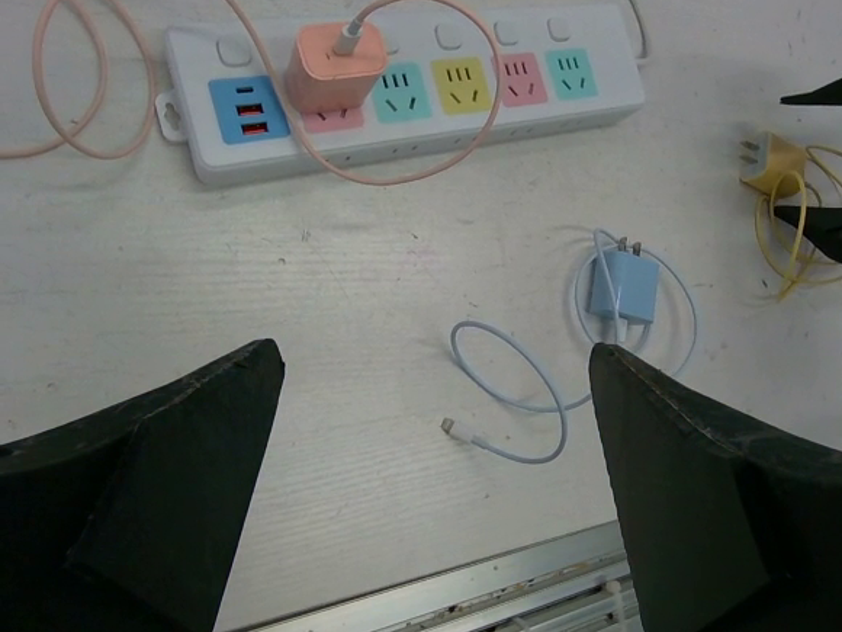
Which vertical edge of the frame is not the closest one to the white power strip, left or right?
Left

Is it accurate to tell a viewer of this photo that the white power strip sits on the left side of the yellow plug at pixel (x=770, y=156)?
Yes

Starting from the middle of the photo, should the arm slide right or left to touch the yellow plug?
Right

